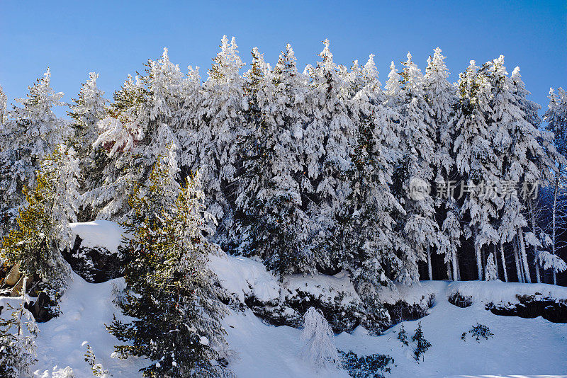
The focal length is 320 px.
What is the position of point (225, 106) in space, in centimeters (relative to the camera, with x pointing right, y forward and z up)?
(-412, 2266, 582)

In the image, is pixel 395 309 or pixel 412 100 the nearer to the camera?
pixel 395 309

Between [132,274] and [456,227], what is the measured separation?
20.4 metres

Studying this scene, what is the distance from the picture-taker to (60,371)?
8984mm

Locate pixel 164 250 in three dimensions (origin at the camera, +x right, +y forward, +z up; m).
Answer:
(-3.68, 9.91, -1.89)

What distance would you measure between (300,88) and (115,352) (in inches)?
722

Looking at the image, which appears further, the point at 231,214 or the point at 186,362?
the point at 231,214

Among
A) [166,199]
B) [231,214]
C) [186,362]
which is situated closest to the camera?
[186,362]

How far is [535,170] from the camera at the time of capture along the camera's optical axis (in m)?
21.1

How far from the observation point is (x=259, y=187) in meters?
19.4

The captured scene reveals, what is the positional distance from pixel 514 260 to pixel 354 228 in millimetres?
15273

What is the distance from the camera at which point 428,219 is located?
67.6 ft

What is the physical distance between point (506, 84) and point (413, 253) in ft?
46.7

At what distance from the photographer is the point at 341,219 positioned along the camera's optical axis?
1908 cm

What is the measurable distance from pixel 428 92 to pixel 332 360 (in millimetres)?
20826

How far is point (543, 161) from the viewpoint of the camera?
21688 millimetres

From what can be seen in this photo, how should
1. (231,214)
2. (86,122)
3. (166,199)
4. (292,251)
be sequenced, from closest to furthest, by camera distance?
(166,199)
(292,251)
(231,214)
(86,122)

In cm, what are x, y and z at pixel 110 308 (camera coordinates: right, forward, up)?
(-653, 1215, -452)

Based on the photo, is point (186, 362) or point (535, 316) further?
point (535, 316)

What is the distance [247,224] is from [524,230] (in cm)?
2037

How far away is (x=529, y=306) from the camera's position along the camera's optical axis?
18.4m

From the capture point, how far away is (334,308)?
1838 cm

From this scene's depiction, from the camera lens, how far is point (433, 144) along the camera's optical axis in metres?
23.7
